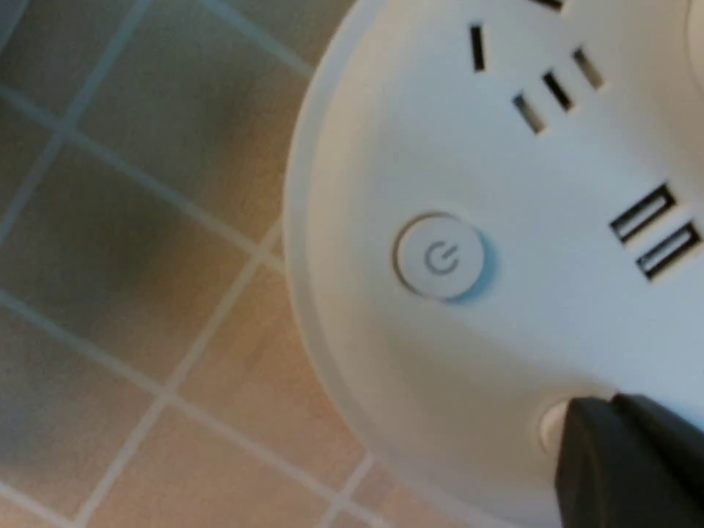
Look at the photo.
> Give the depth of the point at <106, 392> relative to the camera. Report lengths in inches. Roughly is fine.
6 inches
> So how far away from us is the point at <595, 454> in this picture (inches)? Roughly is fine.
4 inches
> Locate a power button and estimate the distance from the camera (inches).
<441, 256>, 4 inches
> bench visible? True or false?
False
